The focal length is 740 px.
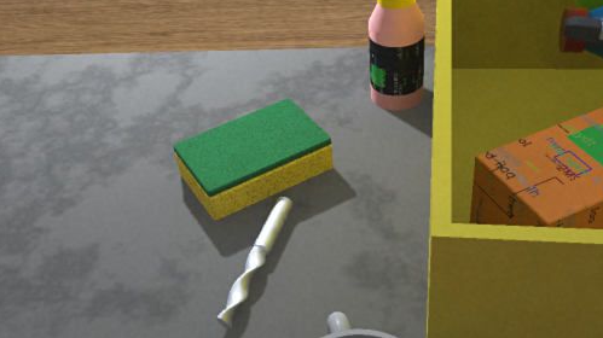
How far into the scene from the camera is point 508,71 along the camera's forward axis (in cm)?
65.9

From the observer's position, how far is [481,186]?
0.475 m

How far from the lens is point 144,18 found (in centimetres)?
229.4

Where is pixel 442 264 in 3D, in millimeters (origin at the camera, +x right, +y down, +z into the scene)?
(57, 39, 298)

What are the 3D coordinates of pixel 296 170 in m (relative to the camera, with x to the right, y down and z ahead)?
(-0.004, 0.001, 0.564)

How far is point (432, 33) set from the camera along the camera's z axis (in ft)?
6.812

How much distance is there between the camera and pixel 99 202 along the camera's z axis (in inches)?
22.82

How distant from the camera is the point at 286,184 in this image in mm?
567

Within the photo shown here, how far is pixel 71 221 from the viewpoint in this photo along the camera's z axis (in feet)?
1.855

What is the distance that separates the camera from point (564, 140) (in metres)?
0.472

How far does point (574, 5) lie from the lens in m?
0.615
